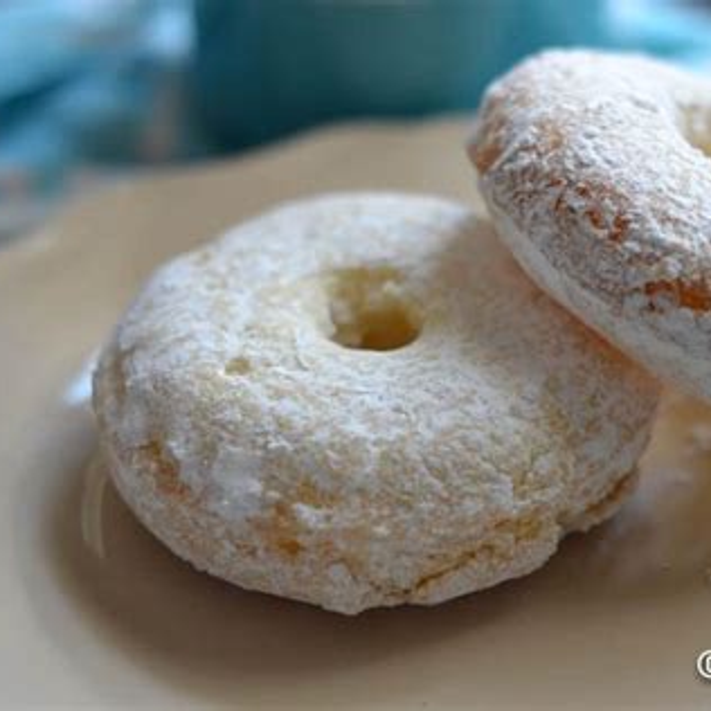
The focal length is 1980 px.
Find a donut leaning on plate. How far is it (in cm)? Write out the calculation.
Location: (365, 406)
Opposite edges: (95, 388), (649, 428)
Size in the image = √((649 − 95)² + (428 − 388)²) = 555 px
Physical size ≈ 7.8 cm
Depth = focal length × physical size / size in the image = 1980 × 7.8 / 555 = 27.8 cm
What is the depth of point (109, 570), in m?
0.29
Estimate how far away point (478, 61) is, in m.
0.39
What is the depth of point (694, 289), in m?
0.27
